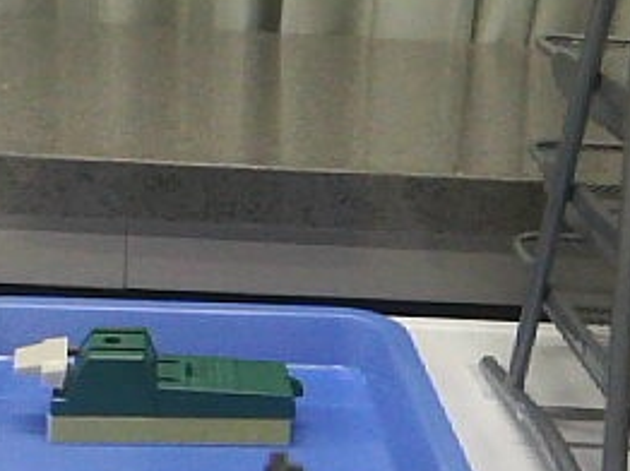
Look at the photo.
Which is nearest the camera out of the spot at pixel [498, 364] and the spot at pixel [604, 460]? The spot at pixel [604, 460].
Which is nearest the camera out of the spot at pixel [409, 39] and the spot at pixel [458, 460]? The spot at pixel [458, 460].
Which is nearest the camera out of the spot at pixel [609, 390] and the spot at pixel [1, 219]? The spot at pixel [609, 390].
